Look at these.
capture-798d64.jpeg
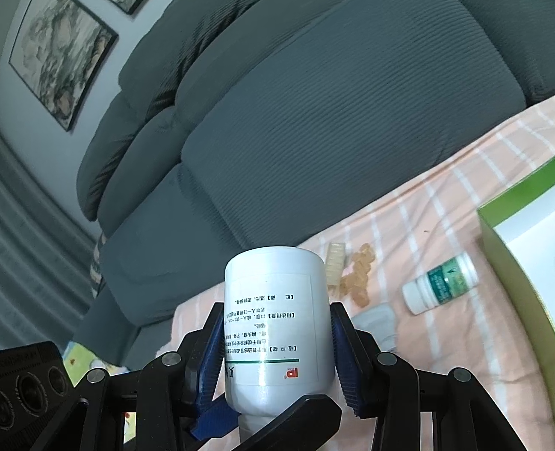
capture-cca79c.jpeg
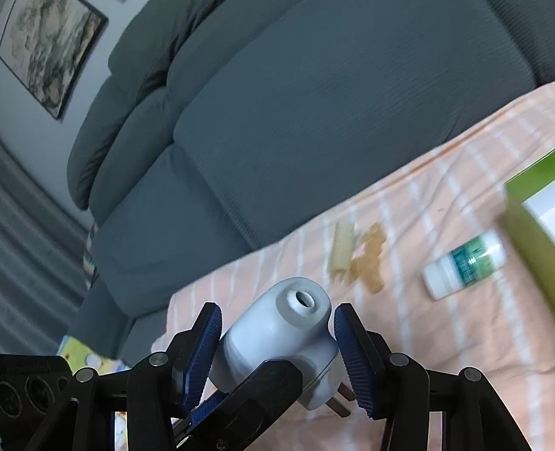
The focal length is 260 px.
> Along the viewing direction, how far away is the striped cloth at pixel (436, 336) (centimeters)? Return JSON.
{"value_cm": 20.5}
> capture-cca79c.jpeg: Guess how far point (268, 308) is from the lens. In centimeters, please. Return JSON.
{"value_cm": 10.3}
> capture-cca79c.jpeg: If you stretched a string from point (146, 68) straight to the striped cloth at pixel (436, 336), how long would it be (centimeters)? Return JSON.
{"value_cm": 89.6}
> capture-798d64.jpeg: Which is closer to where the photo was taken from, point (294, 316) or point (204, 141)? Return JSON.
{"value": "point (294, 316)"}
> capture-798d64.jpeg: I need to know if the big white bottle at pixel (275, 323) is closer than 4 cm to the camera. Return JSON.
{"value": false}
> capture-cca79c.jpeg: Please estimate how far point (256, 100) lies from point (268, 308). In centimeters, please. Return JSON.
{"value_cm": 41.4}
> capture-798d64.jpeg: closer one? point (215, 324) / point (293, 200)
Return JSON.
{"value": "point (215, 324)"}
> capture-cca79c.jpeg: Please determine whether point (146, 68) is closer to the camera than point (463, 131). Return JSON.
{"value": false}
